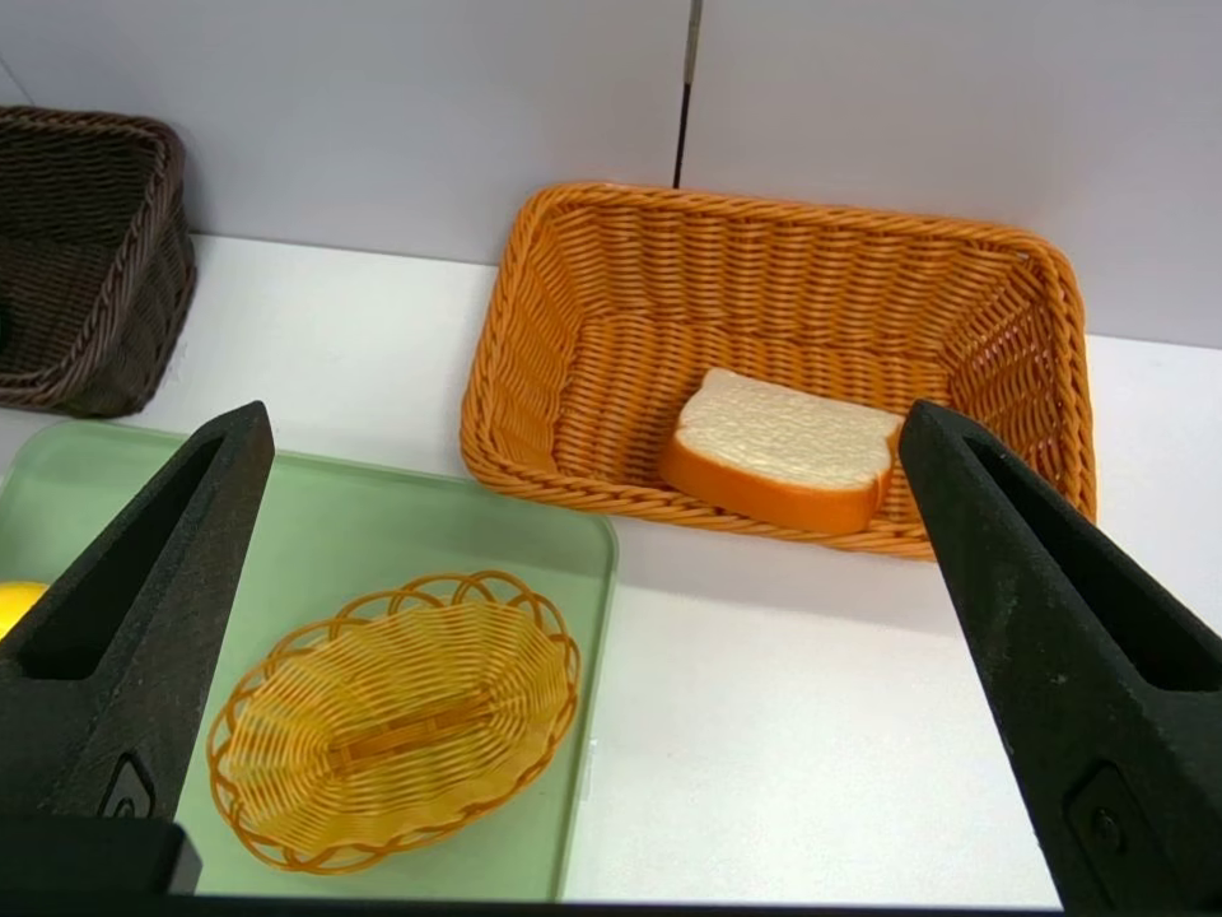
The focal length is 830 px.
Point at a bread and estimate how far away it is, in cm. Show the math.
Position in the image: (786, 447)
Opposite edges: (674, 428), (890, 483)
Apparent span = sqrt((890 - 674)**2 + (483 - 428)**2) = 223 px
Physical span ~ 10.0 cm
Distance = focal length * physical span / apparent span = 830 * 10.0 / 223 = 37.2 cm
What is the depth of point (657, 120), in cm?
43.0
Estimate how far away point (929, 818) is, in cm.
39.6
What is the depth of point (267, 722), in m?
0.410
